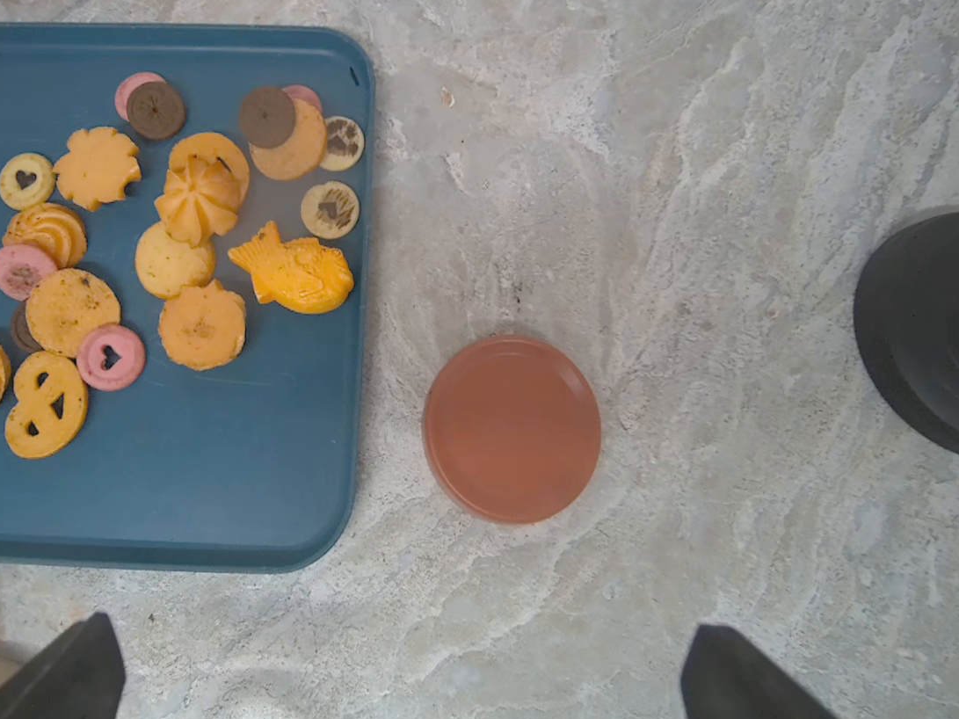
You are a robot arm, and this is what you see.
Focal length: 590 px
**Question:** Please say whether the tray at <206, 473> appears left or right of the terracotta lid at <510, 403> in the photo.
**Answer:** Left.

**Question:** Would moving the gripper ahead by 30 centimetres leave its fingertips short of the tray at <206, 473>?
**Answer:** Nope.

**Question:** If the gripper travels 25 centimetres the way it's pointing, do its fingertips pass the point level with the terracotta lid?
**Answer:** Yep.

